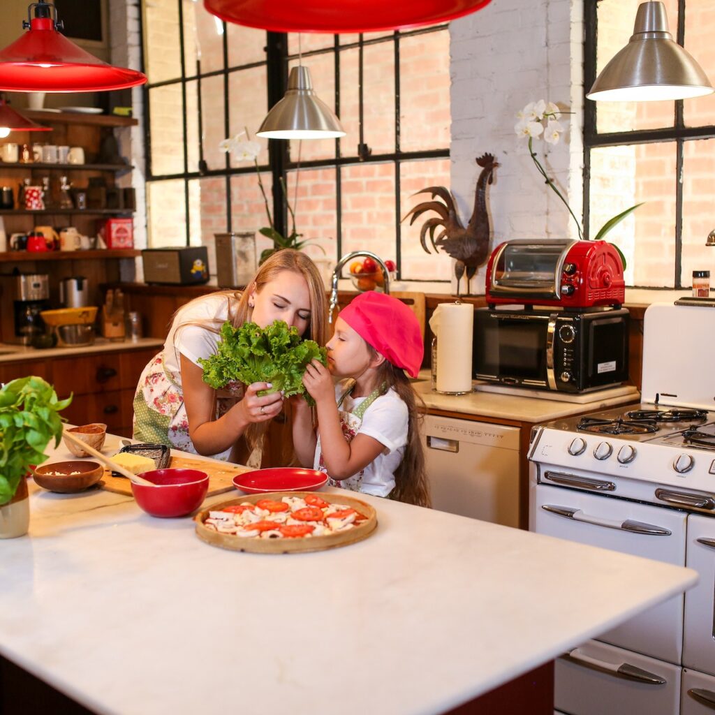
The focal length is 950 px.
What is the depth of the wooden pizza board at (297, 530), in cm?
170.2
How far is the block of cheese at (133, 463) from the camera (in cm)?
220.9
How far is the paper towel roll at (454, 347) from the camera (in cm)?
351.6
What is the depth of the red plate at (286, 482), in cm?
210.4
